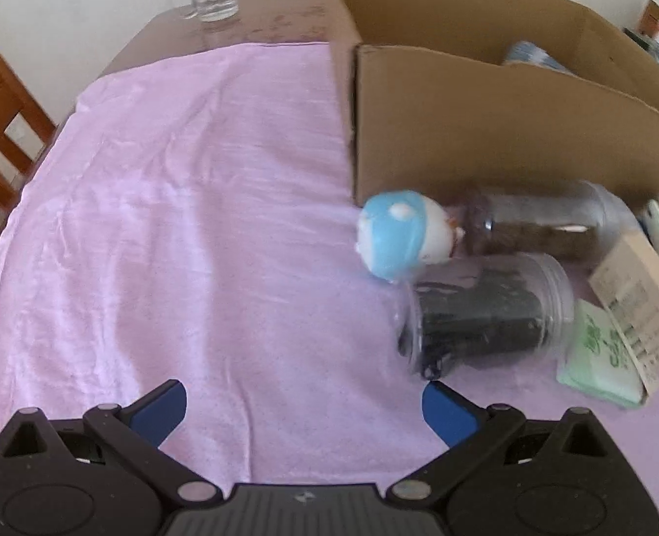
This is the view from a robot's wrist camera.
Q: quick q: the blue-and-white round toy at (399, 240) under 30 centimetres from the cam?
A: yes
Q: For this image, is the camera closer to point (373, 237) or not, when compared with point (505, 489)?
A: no
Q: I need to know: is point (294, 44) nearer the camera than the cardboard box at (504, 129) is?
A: no
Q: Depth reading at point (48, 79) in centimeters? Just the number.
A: 98.4
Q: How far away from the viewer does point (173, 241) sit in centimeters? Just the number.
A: 21.0
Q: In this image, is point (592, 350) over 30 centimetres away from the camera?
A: no
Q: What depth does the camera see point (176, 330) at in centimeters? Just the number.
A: 18.0
